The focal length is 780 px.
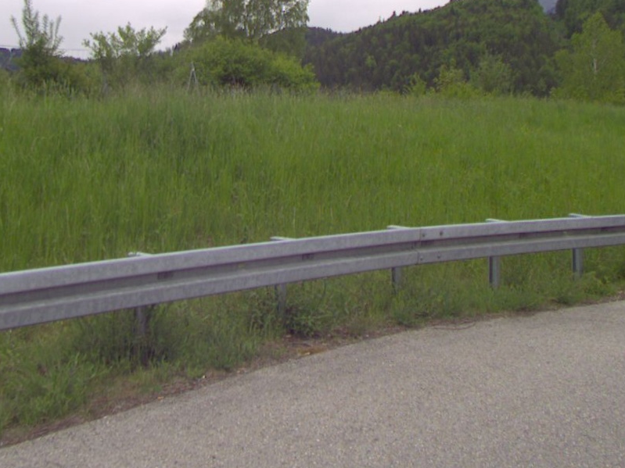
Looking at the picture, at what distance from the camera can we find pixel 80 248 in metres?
7.24

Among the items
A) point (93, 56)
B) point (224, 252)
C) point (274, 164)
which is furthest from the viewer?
point (93, 56)

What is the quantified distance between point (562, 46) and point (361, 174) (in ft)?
189

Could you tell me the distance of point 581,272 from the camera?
8.66 m

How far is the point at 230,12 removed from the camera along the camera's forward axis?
42.5 meters

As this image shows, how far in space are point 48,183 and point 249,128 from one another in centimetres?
465

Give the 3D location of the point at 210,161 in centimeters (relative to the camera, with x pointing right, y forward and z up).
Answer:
(-128, 963, 87)

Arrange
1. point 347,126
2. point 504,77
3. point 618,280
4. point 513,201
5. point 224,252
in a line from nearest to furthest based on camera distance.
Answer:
point 224,252
point 618,280
point 513,201
point 347,126
point 504,77

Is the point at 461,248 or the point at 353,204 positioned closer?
the point at 461,248

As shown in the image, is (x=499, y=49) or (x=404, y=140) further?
(x=499, y=49)

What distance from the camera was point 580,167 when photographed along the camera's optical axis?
14.4 m

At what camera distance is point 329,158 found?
35.7ft

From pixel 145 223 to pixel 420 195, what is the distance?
420 cm

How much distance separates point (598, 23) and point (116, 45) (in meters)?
53.0

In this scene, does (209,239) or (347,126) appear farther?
(347,126)

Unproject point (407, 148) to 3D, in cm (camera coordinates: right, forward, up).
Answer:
(150, 1275, 133)

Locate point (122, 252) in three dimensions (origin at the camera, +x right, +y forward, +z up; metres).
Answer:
(-1.85, 7.45, -0.19)

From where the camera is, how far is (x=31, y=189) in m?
7.67

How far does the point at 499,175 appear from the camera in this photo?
41.1 feet

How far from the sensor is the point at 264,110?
47.5 feet

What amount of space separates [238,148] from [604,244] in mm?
4511

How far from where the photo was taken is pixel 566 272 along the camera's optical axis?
8.48 metres

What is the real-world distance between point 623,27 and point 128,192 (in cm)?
6050
